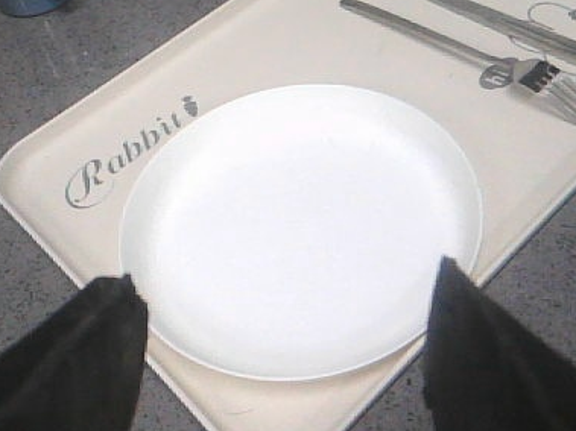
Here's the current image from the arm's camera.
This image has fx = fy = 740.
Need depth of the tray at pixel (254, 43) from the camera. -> 19.5 inches
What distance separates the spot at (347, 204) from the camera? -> 15.6 inches
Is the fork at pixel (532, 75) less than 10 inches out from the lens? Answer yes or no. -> no
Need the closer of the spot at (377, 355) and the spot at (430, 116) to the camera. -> the spot at (377, 355)
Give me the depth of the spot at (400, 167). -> 15.9 inches
